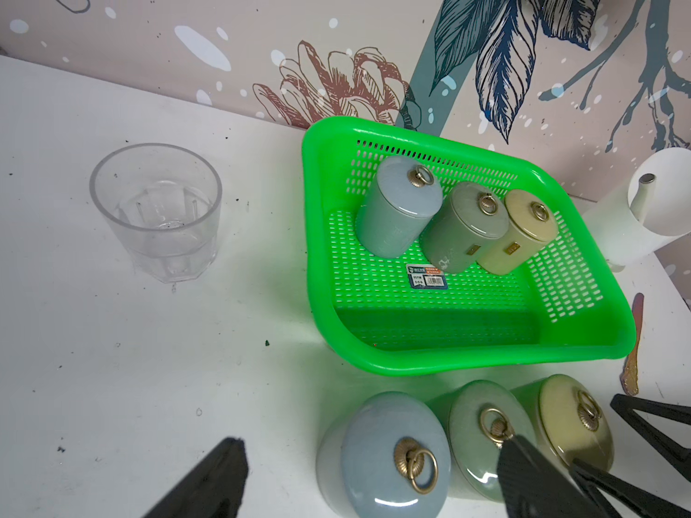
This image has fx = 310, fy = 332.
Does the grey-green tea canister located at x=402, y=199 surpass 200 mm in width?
No
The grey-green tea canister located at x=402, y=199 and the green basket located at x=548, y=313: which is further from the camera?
That's the green basket.
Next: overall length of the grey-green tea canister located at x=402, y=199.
I'd guess 106 mm.
